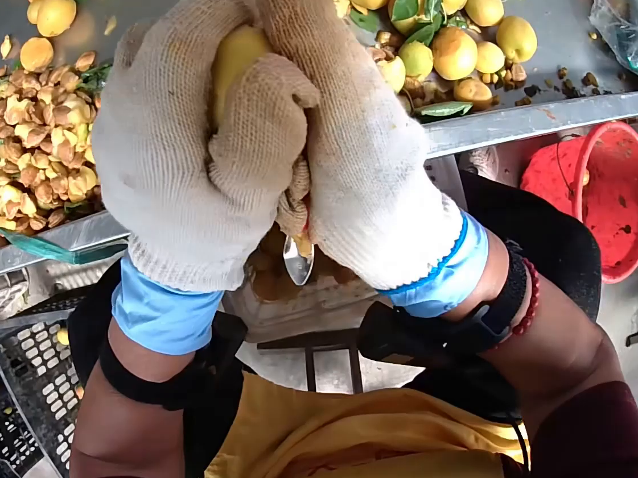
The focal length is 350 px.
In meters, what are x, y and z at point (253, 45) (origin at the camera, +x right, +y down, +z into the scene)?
(-0.020, -0.066, 0.104)

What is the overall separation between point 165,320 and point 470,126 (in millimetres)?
257

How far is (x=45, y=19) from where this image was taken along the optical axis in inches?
9.65

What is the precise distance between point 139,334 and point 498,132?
297 mm

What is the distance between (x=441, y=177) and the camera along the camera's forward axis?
0.475m

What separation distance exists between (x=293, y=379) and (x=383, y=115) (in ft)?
2.539

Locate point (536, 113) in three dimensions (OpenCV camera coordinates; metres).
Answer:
(0.199, -0.107, 0.255)

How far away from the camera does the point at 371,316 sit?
0.684 feet

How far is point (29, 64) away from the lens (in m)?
0.263

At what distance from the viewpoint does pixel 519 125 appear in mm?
255

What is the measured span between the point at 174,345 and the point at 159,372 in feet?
0.083

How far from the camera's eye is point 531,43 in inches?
10.32

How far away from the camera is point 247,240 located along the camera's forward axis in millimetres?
149

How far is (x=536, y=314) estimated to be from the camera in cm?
17.4

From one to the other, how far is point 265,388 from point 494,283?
29.2 cm

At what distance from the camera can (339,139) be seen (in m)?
0.119

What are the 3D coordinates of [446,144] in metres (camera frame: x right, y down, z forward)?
(0.101, -0.072, 0.255)

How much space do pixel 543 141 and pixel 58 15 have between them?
3.329 feet
